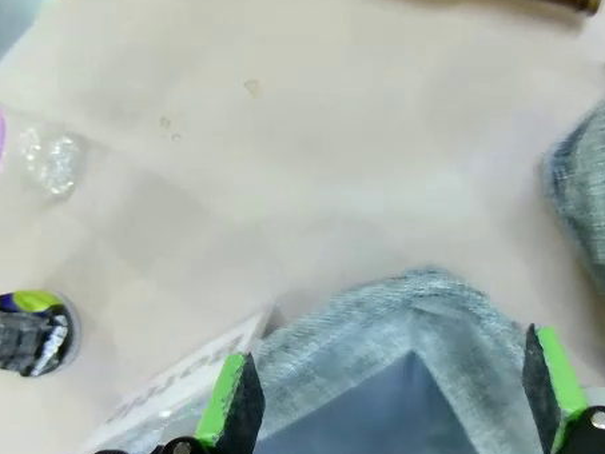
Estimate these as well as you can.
What's the range from the camera to the spot at pixel x=350, y=146? Roughly is fine. Answer: Approx. 26 centimetres.
What depth would a depth sensor at the camera report for the spot at pixel x=155, y=159? Roughly is fine. Answer: Approx. 29 centimetres.
What's the camera's distance to the spot at pixel x=234, y=254? Roughly is fine. Answer: Approx. 27 centimetres.
